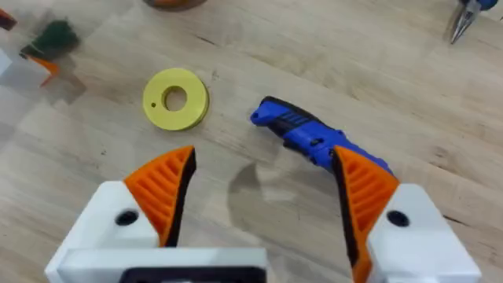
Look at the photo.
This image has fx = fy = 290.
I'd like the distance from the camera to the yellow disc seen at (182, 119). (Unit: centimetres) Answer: 40 cm
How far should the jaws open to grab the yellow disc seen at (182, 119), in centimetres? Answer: 9 cm
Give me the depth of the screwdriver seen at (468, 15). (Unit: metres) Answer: 0.40 m
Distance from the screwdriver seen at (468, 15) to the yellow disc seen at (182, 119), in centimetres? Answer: 43 cm
